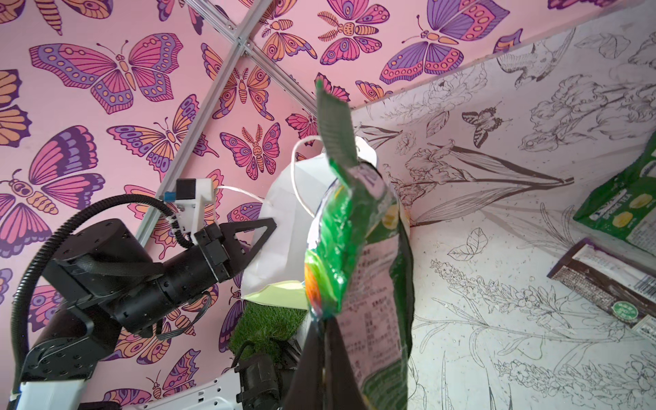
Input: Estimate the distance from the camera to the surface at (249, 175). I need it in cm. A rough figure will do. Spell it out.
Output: seventy-seven centimetres
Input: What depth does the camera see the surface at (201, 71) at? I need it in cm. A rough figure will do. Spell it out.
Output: sixty-eight centimetres
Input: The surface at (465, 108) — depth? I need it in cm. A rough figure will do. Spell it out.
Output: fifty centimetres
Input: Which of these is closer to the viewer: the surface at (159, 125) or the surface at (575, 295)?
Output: the surface at (575, 295)
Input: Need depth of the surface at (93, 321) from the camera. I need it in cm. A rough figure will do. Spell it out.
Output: twenty-four centimetres
